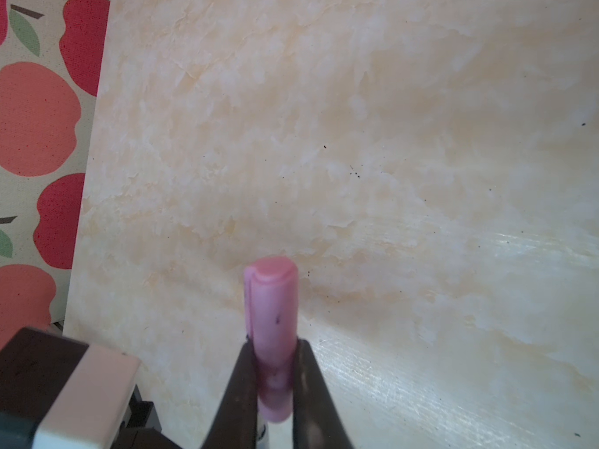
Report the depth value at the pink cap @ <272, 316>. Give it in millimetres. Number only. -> 78
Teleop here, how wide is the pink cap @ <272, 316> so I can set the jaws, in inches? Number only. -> 0.5
